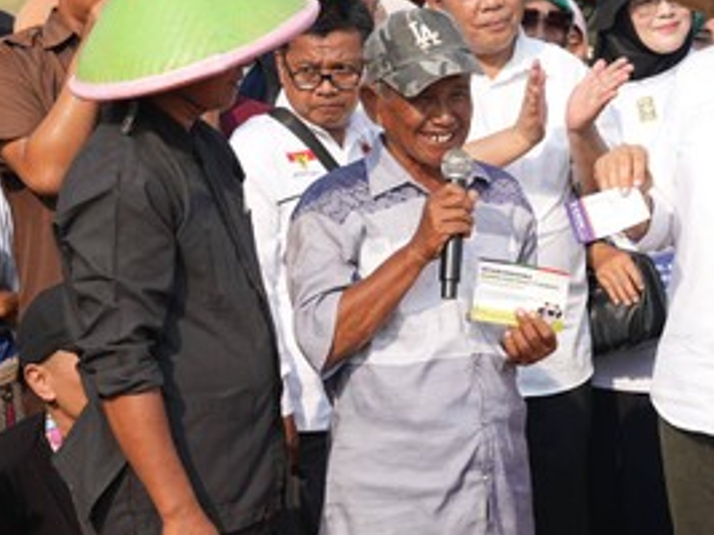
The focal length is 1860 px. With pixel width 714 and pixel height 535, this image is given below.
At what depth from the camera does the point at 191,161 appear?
3608 millimetres

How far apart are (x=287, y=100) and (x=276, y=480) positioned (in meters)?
1.56

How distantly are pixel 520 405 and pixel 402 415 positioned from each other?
0.28m

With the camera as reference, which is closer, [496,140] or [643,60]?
[496,140]

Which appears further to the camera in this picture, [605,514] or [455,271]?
[605,514]

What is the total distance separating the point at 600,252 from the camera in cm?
463

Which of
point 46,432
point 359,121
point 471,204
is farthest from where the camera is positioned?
point 359,121

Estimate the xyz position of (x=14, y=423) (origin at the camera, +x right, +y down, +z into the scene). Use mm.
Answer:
(-832, 381, 4638)

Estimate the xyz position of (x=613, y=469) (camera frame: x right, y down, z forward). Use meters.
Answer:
(0.76, 0.60, 5.50)

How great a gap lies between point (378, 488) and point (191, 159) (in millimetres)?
771

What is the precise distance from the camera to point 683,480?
4011 millimetres

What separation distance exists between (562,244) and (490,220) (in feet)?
3.46

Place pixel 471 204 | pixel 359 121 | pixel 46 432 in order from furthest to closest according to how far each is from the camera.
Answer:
pixel 359 121, pixel 46 432, pixel 471 204

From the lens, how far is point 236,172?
3.82 meters

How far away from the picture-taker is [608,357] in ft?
17.4

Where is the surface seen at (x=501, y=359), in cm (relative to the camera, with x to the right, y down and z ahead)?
(30, 19, 383)

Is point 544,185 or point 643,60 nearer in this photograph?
point 544,185

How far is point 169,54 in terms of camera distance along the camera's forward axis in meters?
3.47

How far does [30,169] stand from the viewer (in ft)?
14.4

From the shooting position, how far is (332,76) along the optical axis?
488cm

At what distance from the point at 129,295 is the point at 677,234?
133cm

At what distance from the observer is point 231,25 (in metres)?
3.51

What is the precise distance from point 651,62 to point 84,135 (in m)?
2.20
